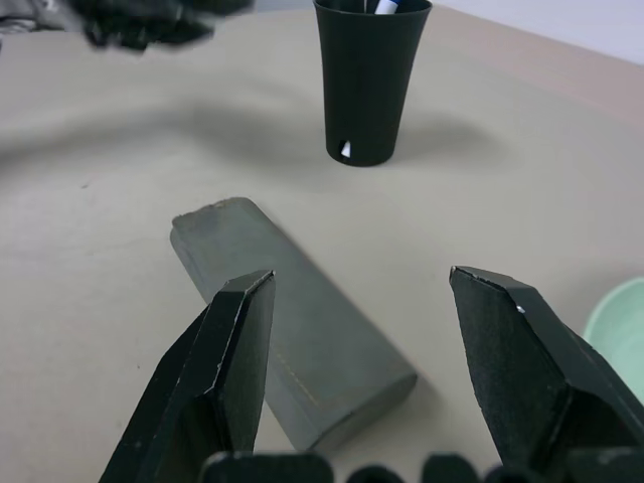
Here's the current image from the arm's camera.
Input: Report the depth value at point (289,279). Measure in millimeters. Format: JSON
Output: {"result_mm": 195}
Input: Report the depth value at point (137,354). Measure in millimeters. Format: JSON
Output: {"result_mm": 193}
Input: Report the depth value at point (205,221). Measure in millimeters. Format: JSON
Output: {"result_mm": 224}
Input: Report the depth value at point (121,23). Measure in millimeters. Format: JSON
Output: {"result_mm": 254}
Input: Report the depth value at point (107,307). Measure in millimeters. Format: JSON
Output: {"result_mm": 215}
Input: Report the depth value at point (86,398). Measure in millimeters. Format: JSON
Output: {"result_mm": 179}
